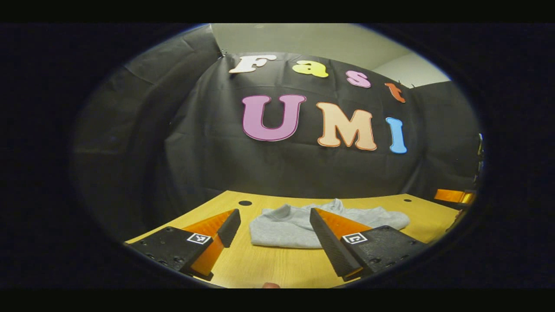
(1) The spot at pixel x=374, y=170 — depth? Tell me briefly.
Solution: Around 61.4 centimeters.
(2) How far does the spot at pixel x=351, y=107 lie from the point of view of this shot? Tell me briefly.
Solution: Somewhere near 65.0 centimeters.
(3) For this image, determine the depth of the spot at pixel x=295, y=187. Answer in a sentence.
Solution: It's 65.4 centimeters away.
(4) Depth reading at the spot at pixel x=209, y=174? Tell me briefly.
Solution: Around 65.5 centimeters.
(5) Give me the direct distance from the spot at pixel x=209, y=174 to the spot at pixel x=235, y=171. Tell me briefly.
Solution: Around 14.7 centimeters.
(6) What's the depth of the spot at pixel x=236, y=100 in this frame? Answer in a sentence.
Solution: It's roughly 63.6 centimeters from the lens.
